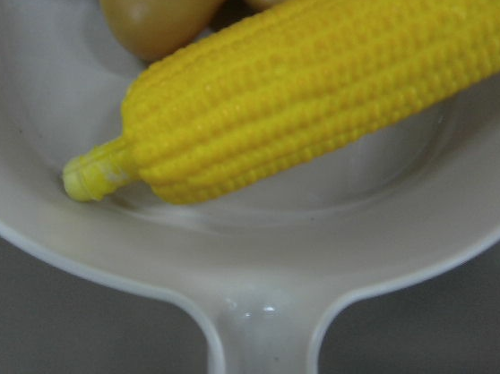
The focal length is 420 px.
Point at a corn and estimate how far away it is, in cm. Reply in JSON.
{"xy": [325, 68], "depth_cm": 13.2}
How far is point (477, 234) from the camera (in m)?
0.129
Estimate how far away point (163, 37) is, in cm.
16.8
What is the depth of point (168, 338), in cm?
19.4
